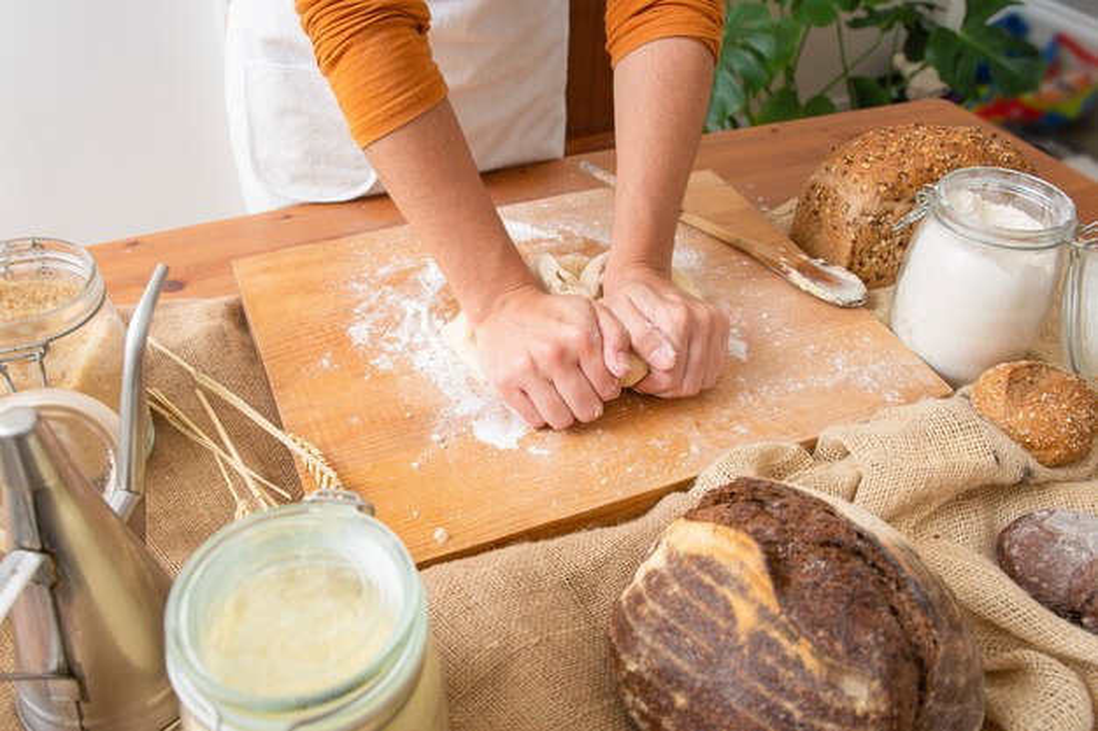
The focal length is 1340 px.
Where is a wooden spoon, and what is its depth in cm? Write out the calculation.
Location: (772, 255)
Edges: (579, 163), (863, 300)
Span in pixels = √((863 - 579)² + (300 - 163)²) = 315 px
Physical span ≈ 25.9 cm
Depth = focal length · physical span / span in pixels = 1340 · 25.9 / 315 = 110.2 cm
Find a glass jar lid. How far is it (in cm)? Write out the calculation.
Location: (297, 614)
Edges: (169, 635), (421, 595)
Span in pixels = √((421 - 169)² + (635 - 595)²) = 255 px
Physical span ≈ 12.3 cm
Depth = focal length · physical span / span in pixels = 1340 · 12.3 / 255 = 64.6 cm
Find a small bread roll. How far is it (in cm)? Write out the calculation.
Location: (1039, 409)
Edges: (979, 377), (1093, 439)
Span in pixels = √((1093 - 979)² + (439 - 377)²) = 130 px
Physical span ≈ 8.8 cm
Depth = focal length · physical span / span in pixels = 1340 · 8.8 / 130 = 90.7 cm
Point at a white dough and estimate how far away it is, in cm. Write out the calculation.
Location: (558, 284)
Edges: (442, 332), (686, 274)
Span in pixels = √((686 - 442)² + (332 - 274)²) = 251 px
Physical span ≈ 19.5 cm
Depth = focal length · physical span / span in pixels = 1340 · 19.5 / 251 = 104.1 cm
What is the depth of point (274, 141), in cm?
119.0
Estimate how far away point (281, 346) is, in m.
1.025
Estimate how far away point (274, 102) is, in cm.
116.6
